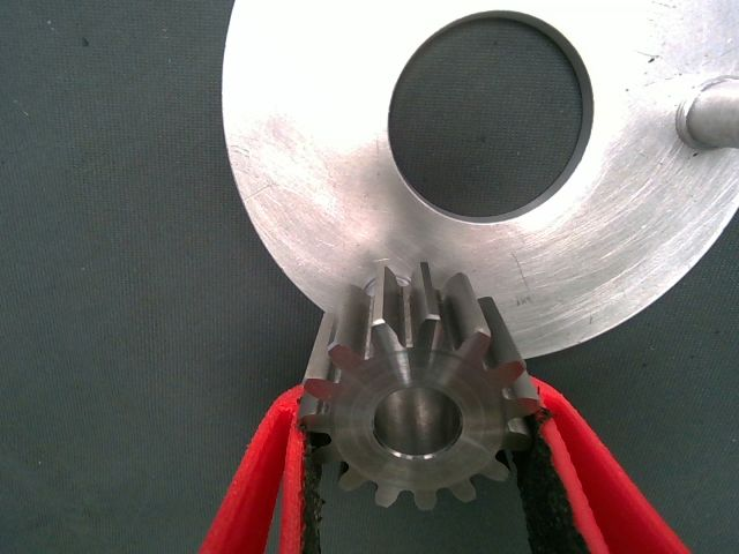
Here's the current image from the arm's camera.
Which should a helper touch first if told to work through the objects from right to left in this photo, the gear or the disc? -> the disc
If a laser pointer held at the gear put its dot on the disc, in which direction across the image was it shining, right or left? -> right
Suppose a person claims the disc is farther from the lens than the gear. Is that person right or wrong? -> right
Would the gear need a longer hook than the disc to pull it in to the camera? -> no
